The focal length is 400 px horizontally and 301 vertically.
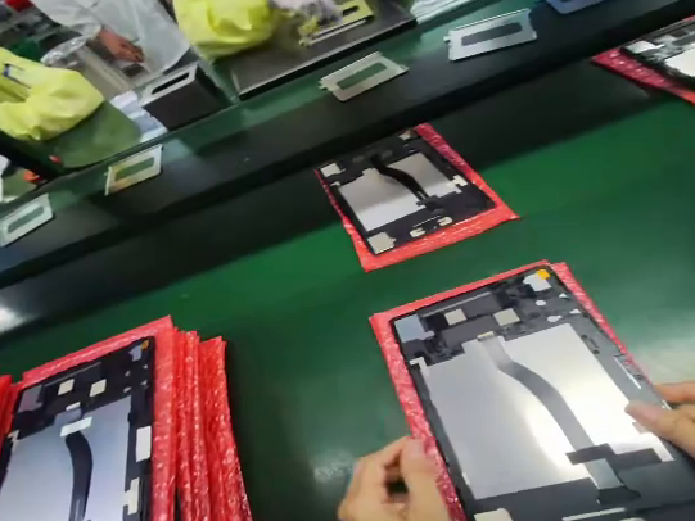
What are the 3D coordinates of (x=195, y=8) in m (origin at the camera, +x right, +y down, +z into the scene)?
(-0.307, -0.676, 0.904)

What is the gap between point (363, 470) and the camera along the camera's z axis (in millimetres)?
278

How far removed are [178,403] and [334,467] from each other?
163 mm

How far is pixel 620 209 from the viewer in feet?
1.31

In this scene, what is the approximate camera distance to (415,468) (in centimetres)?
26.8

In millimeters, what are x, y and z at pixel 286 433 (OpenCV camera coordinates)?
(-59, 226, 383)

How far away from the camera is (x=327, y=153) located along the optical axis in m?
0.66

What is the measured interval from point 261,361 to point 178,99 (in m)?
0.74

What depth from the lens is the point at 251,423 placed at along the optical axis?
1.306ft

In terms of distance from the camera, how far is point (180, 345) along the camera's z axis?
400mm

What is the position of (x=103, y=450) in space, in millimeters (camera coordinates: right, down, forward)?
(-196, 204, 319)

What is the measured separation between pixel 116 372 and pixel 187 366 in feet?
0.21

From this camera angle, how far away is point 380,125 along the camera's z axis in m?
0.66

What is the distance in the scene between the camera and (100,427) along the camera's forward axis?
13.34 inches

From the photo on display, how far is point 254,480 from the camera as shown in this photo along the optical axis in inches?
14.47

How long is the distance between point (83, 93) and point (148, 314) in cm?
89.3
